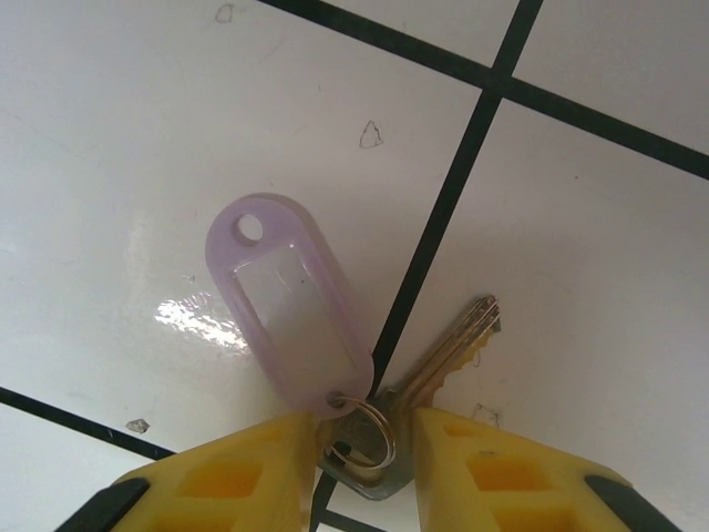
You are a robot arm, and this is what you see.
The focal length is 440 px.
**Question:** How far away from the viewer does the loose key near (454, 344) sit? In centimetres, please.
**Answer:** 9.1 centimetres.

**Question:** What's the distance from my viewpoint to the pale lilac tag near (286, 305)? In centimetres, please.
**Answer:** 9.1 centimetres.

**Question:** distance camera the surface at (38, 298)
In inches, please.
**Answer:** 3.7 inches.

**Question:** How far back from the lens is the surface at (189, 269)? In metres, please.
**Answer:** 0.091 metres.

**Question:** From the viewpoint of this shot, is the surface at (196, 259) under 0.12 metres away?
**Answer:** Yes.

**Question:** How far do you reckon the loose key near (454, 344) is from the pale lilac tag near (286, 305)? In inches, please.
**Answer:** 1.4 inches.

